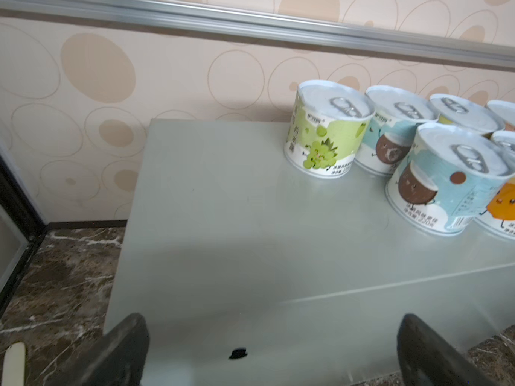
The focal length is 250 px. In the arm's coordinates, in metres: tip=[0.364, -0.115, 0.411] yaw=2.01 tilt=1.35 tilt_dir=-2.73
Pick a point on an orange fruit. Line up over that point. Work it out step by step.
Orange fruit: at (512, 204)
Spot straight below the gripper: (254, 377)
Error right in the picture ≈ 0.210 m
Error up in the picture ≈ 0.112 m
Picture right, in the arm's axes = (cos(yaw), sin(yaw)) = (cos(2.01), sin(2.01)) = (-0.425, 0.905)
Picture up, in the arm's axes = (-sin(yaw), cos(yaw)) = (-0.905, -0.425)
Move = error right × picture right + error up × picture up = 0.210 × (-0.425, 0.905) + 0.112 × (-0.905, -0.425) = (-0.191, 0.142) m
Target = tip + move = (0.364, -0.115) + (-0.191, 0.142) = (0.173, 0.027) m
Distance to move = √((-0.191)² + 0.142²) = 0.238 m
Lined up before moving (within 0.02 m)? 0.238 ≥ 0.02, so no
